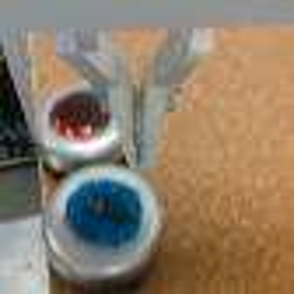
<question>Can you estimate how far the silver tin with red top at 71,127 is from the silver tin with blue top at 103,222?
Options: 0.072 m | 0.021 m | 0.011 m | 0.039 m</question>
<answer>0.072 m</answer>
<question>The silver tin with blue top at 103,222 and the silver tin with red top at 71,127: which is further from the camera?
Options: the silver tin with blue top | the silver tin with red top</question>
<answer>the silver tin with red top</answer>
